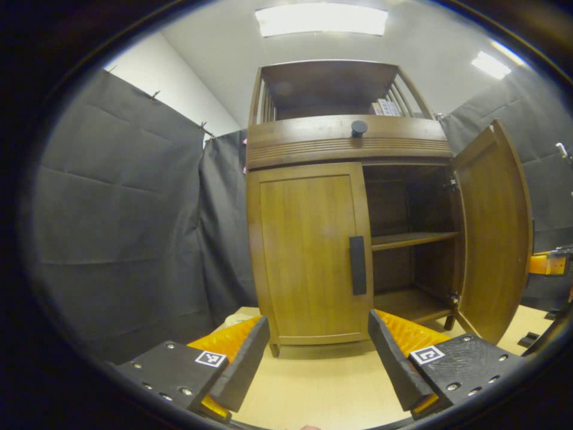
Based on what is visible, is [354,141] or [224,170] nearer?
[354,141]

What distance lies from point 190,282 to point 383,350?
120.7cm

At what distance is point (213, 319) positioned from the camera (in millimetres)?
1088

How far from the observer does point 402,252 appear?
606 mm

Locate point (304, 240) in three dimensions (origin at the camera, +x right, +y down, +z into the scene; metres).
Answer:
(0.039, 0.062, 0.407)

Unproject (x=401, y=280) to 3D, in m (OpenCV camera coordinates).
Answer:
(0.431, 0.288, 0.591)

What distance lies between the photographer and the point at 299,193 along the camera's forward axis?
0.420 metres

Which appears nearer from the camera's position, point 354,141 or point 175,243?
point 354,141

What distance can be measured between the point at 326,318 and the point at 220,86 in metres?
2.945

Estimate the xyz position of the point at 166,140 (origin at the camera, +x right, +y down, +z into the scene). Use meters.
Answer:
(-0.815, -0.556, 0.992)

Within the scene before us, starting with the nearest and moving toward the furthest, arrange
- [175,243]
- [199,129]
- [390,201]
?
[390,201], [175,243], [199,129]

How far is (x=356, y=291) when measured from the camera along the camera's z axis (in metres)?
0.358

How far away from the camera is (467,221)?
0.315 metres

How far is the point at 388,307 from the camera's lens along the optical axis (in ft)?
1.548

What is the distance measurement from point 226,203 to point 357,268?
114.1cm

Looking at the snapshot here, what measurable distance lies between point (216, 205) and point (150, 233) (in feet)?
1.843

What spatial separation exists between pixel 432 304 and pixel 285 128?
28.72 inches

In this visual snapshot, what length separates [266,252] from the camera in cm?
41.9

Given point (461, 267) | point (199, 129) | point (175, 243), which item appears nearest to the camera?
point (461, 267)

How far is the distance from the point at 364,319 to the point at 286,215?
0.339 meters

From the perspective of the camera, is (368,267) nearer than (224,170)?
Yes

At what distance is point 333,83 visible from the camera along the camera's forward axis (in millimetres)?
689

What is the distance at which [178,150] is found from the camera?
44.40 inches
